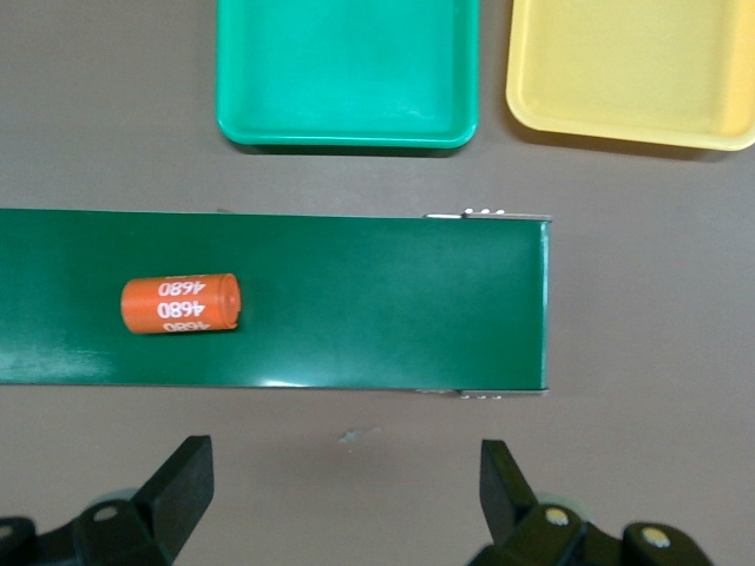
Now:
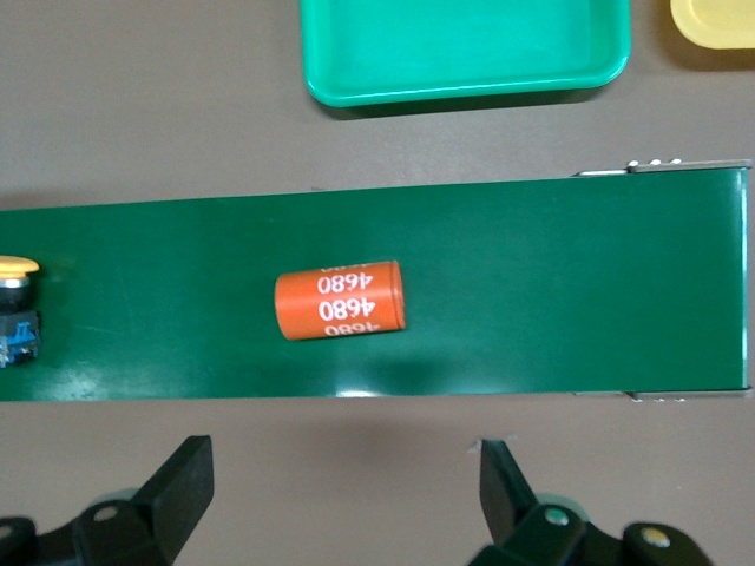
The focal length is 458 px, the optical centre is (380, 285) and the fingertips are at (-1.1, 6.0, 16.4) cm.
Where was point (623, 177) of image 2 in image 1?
[457, 221]
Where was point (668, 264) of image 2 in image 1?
[488, 291]
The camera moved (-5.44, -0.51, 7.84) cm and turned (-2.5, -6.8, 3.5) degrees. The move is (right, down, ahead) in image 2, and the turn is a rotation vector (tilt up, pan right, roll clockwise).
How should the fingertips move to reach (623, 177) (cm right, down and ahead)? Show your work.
In image 1: (457, 221)
Lens distortion: small
Without the rotation = (457, 221) rotated by (2.5, 6.8, -3.5) degrees = (510, 192)
Disparity in x = 510 - 623 = -113 px
Pixels from centre = 510 - 380 = 130 px
Depth = (focal length * move right - pixels from centre * move ahead) / disparity = (458 * (-5.44) - 130 * 7.84) / (-113) = (-2491.52 - 1019.2) / (-113) = -3510.72 / (-113) = 31.1 cm
Right of the camera ~ 16.7 cm
Down from the camera ~ -7.4 cm
Offset = (right, down, depth) - fingertips = (16.7, -7.4, 31.1) - (-1.1, 6.0, 16.4) = (17.8, -13.4, 14.7) cm
Would closing now pinch that exact spot? no
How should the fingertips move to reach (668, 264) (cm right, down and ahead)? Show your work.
In image 1: (488, 291)
Lens distortion: small
Without the rotation = (488, 291) rotated by (2.5, 6.8, -3.5) degrees = (547, 262)
Disparity in x = 547 - 668 = -121 px
Pixels from centre = 547 - 380 = 167 px
Depth = (focal length * move right - pixels from centre * move ahead) / disparity = (458 * (-5.44) - 167 * 7.84) / (-121) = (-2491.52 - 1309.28) / (-121) = -3800.8 / (-121) = 31.4 cm
Right of the camera ~ 20.0 cm
Down from the camera ~ -1.4 cm
Offset = (right, down, depth) - fingertips = (20.0, -1.4, 31.4) - (-1.1, 6.0, 16.4) = (21.1, -7.4, 15.0) cm
Would closing now pinch that exact spot? no
